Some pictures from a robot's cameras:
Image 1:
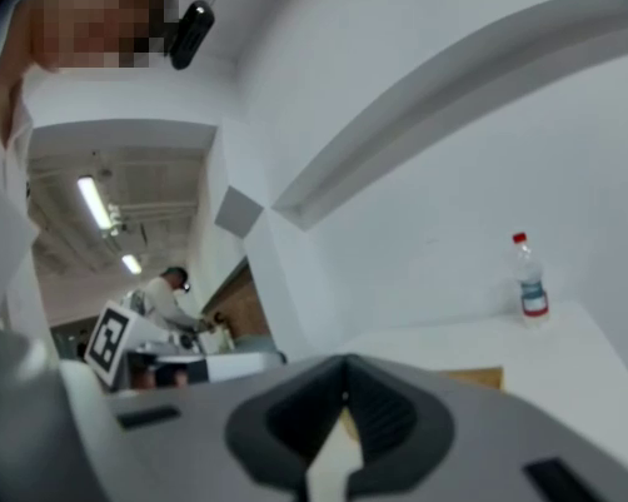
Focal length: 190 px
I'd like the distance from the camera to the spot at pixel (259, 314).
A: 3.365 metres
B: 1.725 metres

B

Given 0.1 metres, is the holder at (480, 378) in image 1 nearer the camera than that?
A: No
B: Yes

A

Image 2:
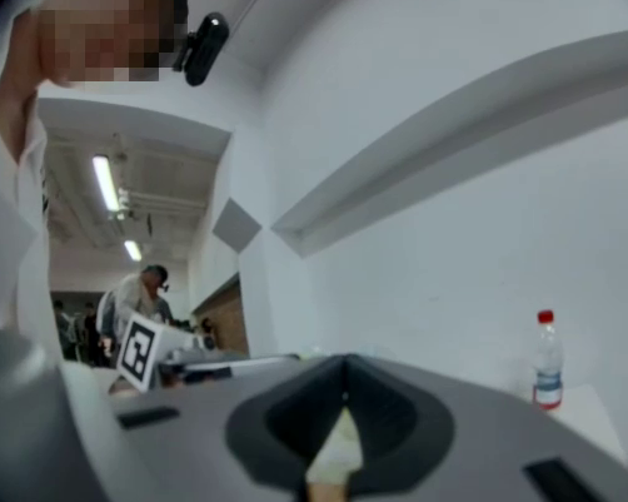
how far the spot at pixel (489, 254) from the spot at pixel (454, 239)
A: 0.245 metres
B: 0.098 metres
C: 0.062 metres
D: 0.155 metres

B

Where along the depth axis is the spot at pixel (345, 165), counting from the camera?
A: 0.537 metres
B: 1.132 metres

A

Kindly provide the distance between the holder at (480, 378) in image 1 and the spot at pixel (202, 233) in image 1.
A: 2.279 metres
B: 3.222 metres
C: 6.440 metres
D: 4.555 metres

B

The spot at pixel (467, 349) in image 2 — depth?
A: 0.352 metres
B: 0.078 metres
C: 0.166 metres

A

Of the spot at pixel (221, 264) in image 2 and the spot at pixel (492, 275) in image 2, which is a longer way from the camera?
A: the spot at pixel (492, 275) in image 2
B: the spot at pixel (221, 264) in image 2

B

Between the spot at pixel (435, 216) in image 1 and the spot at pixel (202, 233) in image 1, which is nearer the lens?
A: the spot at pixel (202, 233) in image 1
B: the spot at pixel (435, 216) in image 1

B

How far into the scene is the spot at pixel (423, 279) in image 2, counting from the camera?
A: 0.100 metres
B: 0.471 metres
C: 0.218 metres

B

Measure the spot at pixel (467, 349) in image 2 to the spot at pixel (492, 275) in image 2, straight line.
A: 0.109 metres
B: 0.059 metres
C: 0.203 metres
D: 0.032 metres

C

